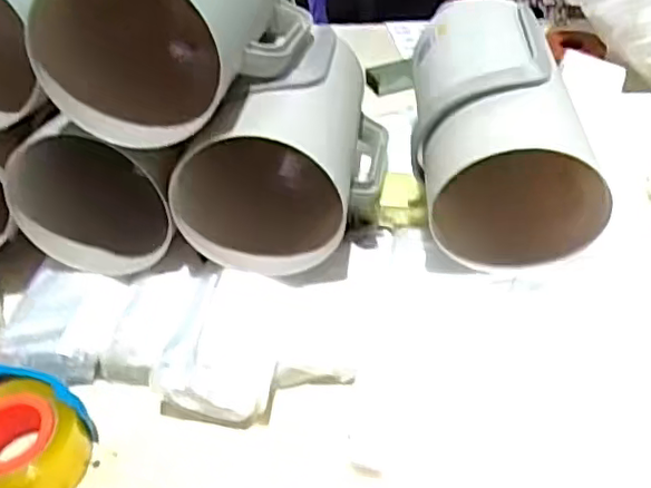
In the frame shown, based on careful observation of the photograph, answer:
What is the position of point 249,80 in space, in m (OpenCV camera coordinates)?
(-0.070, -0.149, 0.630)

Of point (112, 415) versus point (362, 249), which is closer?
point (112, 415)

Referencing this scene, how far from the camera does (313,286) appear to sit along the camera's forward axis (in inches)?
26.01

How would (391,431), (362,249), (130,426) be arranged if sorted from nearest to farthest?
1. (391,431)
2. (130,426)
3. (362,249)

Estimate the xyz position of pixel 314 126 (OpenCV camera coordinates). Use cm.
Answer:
(-1.0, -11.0, 64.7)

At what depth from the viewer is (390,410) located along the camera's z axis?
22.29 inches

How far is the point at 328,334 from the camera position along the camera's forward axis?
0.630 meters

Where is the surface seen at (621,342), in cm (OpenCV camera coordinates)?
(25.7, 8.6, 59.8)

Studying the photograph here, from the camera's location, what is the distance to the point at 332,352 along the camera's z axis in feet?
2.041

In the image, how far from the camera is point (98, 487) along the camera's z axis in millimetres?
573

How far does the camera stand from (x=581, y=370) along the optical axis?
583 millimetres

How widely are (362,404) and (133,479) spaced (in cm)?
20.3

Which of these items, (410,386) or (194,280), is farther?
(194,280)

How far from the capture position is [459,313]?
626mm

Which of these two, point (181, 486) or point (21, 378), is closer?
point (181, 486)

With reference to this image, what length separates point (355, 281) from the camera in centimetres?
67.1

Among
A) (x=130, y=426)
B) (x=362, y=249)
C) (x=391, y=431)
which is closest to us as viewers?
(x=391, y=431)

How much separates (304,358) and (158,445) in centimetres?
14.7

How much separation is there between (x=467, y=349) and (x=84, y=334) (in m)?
0.343

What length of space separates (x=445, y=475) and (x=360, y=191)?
28.9 centimetres

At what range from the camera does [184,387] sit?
0.583m

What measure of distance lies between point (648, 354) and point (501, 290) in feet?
0.438

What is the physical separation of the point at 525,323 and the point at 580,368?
0.059 m
